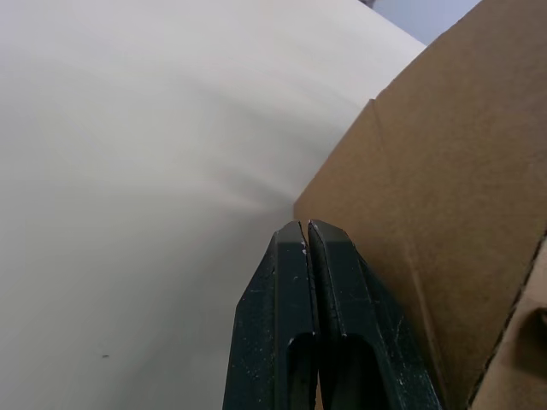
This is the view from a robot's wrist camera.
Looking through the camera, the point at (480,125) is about 70 mm away.
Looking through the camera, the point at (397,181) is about 89 mm away.
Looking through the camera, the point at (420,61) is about 98 mm away.
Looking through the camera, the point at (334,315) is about 60 mm away.
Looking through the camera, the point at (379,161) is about 99 mm away.
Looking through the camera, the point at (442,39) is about 92 mm away.
